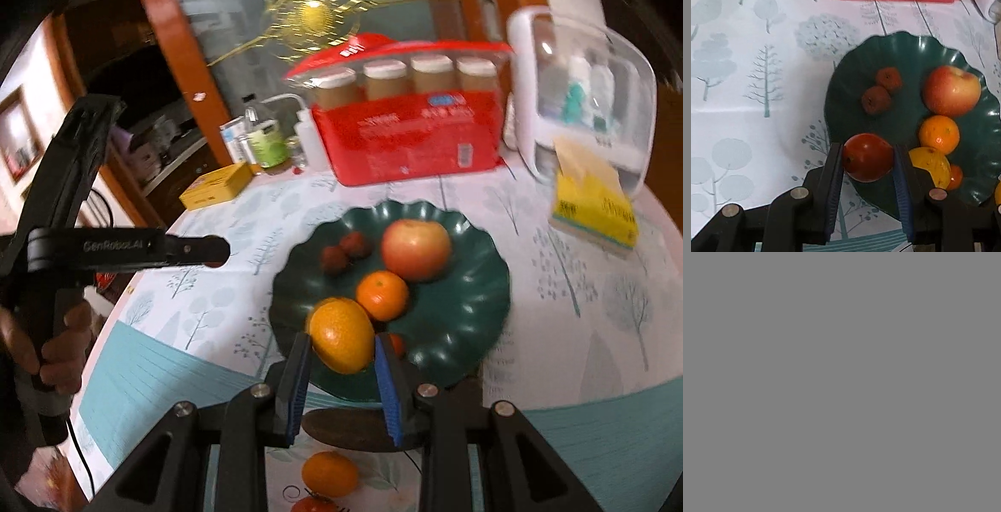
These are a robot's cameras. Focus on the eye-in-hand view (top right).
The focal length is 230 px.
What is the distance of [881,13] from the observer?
0.324 metres

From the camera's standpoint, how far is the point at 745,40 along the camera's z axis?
0.856ft

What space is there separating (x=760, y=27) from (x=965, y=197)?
333 millimetres

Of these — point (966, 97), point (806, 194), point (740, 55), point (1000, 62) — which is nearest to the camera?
point (806, 194)

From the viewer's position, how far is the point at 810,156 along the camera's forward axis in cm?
23.2

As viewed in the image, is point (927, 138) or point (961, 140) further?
point (961, 140)

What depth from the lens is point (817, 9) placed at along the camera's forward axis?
301mm

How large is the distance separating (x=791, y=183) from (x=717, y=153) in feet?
0.271

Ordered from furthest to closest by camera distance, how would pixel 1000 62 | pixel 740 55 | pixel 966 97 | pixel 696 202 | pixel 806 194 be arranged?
pixel 1000 62 → pixel 740 55 → pixel 966 97 → pixel 696 202 → pixel 806 194

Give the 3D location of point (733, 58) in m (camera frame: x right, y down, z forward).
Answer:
(-0.140, -0.077, 0.249)

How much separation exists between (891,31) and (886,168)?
0.844 ft

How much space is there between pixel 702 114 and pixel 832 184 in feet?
0.659

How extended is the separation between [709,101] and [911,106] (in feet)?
0.779

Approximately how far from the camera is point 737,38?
0.260 meters

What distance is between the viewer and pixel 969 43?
1.128ft

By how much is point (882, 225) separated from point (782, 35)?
0.256 m

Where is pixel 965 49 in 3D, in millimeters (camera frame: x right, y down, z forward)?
(202, -125, 335)

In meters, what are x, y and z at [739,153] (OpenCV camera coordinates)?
(-0.109, 0.031, 0.217)

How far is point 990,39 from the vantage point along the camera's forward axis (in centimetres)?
36.5

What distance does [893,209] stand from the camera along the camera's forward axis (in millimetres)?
203

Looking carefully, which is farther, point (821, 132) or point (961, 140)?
point (961, 140)

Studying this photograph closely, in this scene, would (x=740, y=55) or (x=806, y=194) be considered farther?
(x=740, y=55)

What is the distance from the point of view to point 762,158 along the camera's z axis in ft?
0.724
